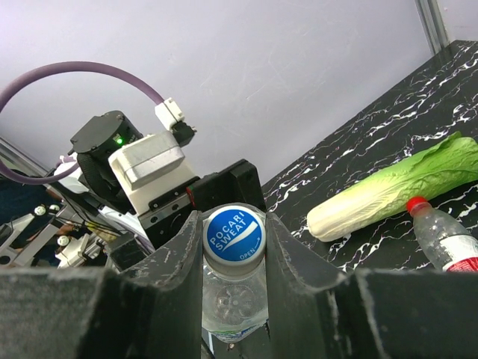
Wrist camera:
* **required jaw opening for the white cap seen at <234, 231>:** 22 millimeters
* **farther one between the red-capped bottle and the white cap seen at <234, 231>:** The red-capped bottle
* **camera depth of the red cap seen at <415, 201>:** 461 millimeters
